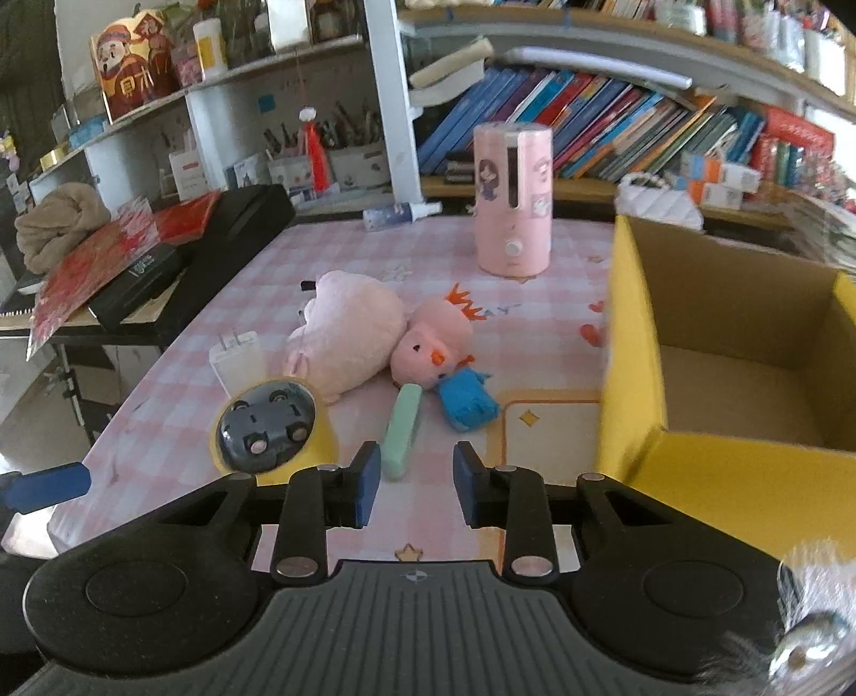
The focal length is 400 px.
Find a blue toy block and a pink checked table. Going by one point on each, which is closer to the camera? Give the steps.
Blue toy block: at (467, 403), depth: about 26.7 cm
Pink checked table: at (252, 279), depth: about 51.2 cm
Compare the depths: 26.7 < 51.2
Closer to the camera: blue toy block
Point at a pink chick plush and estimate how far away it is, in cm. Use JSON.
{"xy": [431, 343], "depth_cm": 29.4}
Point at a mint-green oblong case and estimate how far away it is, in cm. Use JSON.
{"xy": [404, 431], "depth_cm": 25.7}
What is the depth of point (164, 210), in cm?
65.0
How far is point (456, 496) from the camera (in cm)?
24.1
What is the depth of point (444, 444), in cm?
27.4
